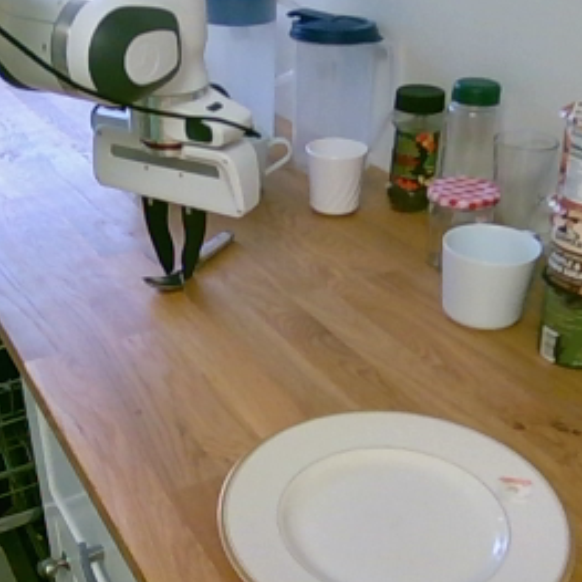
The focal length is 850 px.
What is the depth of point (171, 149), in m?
0.88
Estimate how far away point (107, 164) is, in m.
0.95
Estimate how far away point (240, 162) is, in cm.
86.1
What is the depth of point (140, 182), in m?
0.94
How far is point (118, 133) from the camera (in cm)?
91.9
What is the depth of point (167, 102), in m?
0.84
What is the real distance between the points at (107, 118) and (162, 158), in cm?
8.6
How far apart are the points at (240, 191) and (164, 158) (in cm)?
9.9
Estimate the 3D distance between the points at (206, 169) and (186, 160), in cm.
2.5
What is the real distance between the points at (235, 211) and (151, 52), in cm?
18.7
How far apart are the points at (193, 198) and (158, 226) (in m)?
0.08
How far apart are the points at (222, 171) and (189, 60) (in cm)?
11.1
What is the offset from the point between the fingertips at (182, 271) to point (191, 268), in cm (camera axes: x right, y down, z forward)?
1.2, 0.1, -2.5
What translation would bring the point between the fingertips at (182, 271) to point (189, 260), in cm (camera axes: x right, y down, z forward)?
1.0, -0.9, -3.0
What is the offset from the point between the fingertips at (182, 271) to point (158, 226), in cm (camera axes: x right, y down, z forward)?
-2.5, -4.7, -3.1
